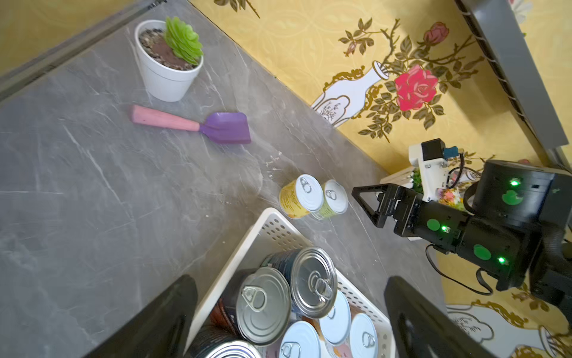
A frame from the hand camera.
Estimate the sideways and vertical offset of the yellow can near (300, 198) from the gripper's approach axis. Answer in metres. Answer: right 0.026 m and down 0.128 m
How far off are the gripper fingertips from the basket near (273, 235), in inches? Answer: 10.8 in
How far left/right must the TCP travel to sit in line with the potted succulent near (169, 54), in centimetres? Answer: left 18.3 cm
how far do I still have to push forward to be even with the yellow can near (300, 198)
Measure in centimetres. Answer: 26.6 cm
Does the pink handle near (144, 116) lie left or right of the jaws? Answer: left
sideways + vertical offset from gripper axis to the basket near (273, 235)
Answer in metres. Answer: left 0.026 m and down 0.170 m
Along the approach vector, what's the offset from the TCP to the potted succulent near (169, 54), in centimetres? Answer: 29.3 cm
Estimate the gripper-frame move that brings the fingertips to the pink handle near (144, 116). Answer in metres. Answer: left 0.220 m, up 0.023 m and forward 0.248 m
